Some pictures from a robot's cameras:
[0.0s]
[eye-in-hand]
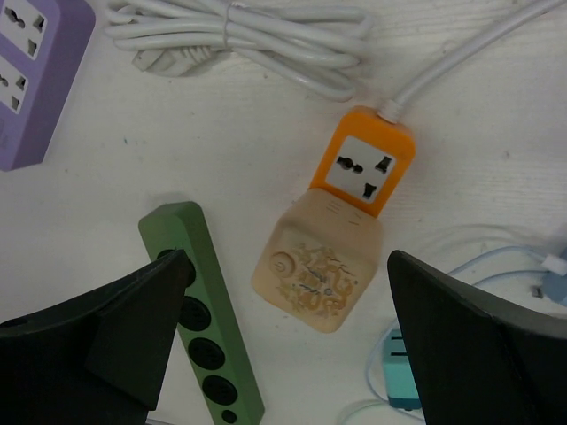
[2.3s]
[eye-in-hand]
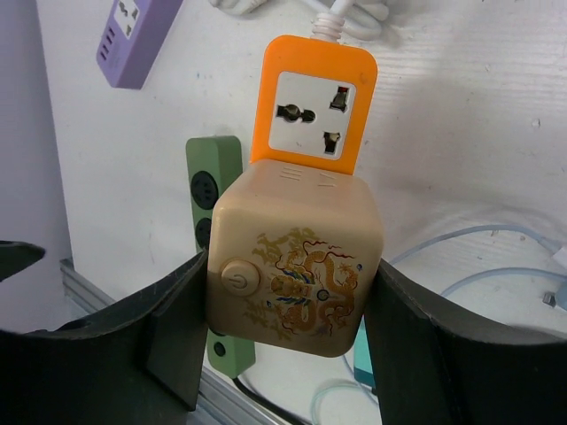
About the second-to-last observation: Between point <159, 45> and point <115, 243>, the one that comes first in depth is point <159, 45>.
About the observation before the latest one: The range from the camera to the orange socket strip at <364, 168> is 8.4 in.
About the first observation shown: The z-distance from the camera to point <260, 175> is 10.5 in.
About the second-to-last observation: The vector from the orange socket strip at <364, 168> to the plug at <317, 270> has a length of 2.9 in.
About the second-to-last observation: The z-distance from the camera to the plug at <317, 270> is 7.1 in.
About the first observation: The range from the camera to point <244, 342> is 13.4 in.
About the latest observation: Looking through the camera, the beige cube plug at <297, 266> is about 4.4 in away.
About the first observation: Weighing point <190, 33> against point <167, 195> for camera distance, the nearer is point <190, 33>.
